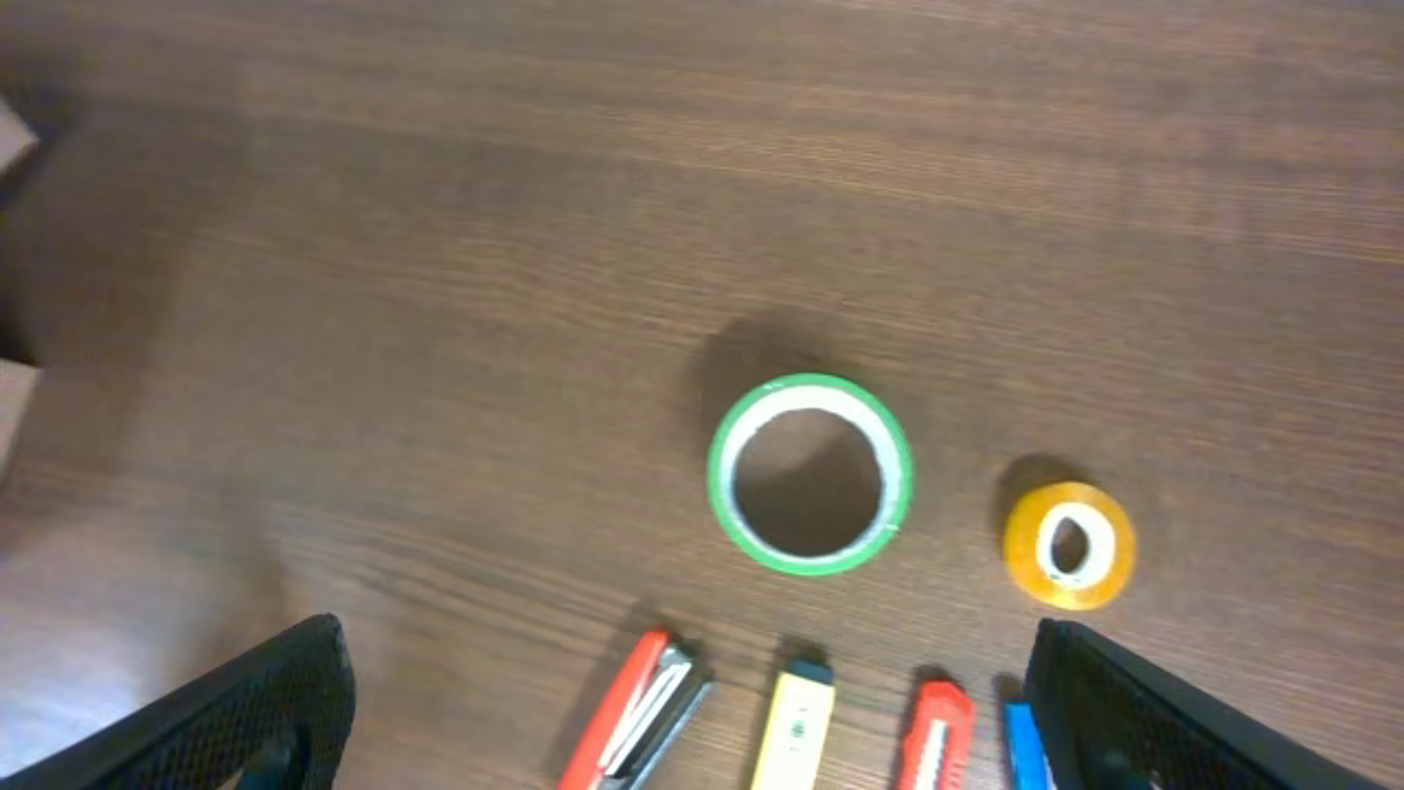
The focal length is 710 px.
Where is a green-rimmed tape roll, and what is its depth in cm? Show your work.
Location: (806, 391)
Edge pixels: (709, 474), (911, 474)
Size in pixels = 911 - 709 = 202 px
Actual size: about 8.9 cm
Depth = focal length * actual size / size in pixels = 710 * 8.9 / 202 = 31.3 cm
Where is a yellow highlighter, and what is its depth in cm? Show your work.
Location: (801, 705)
Edge pixels: (769, 722), (824, 735)
Size in pixels = sqrt((824 - 769)^2 + (735 - 722)^2) = 57 px
Actual size: about 2.6 cm
Depth = focal length * actual size / size in pixels = 710 * 2.6 / 57 = 32.4 cm
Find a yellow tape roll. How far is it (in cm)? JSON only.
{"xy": [1084, 589], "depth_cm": 32.0}
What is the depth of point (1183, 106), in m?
0.375
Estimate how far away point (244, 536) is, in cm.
40.2
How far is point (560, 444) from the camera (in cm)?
38.6
